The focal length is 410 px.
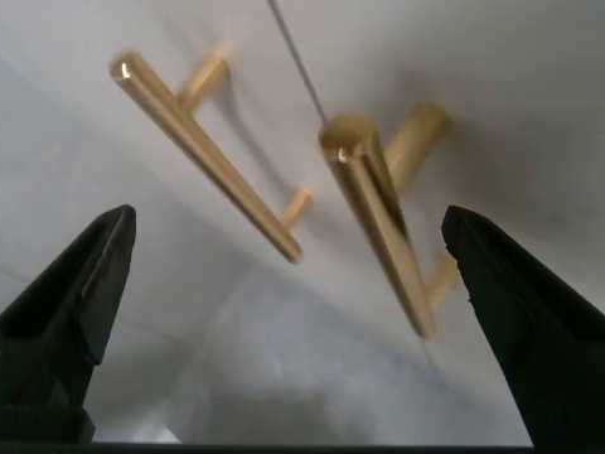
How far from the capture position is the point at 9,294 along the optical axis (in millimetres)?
539

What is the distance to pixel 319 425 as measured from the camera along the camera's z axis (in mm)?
761

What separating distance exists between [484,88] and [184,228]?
0.66 meters

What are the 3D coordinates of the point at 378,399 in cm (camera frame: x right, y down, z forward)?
(13.1, 30.1, 73.1)

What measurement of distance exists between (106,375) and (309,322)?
1.322 ft

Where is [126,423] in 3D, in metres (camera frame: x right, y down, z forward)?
(-0.380, 0.425, 0.851)

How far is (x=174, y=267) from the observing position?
74.8cm

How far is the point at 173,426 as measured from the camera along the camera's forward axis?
899mm

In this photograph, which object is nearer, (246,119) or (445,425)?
(246,119)

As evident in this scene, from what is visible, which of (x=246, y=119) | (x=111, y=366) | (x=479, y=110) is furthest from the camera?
(x=111, y=366)

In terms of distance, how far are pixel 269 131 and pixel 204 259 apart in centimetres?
61.4

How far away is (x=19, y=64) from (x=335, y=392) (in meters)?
0.70

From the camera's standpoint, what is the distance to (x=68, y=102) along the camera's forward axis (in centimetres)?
47.0

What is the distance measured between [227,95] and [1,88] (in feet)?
1.27

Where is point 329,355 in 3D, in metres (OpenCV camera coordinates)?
(0.049, 0.244, 0.790)

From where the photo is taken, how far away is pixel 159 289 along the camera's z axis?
74.4 cm

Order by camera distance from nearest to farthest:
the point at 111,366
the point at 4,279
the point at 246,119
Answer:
the point at 246,119 → the point at 4,279 → the point at 111,366

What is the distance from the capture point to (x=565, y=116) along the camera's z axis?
11.2cm

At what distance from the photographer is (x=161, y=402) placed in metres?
0.91

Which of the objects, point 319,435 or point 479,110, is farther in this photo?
point 319,435

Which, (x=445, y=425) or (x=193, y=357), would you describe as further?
(x=193, y=357)

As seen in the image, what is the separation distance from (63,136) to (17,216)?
0.12 m

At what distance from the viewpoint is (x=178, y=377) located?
0.91m
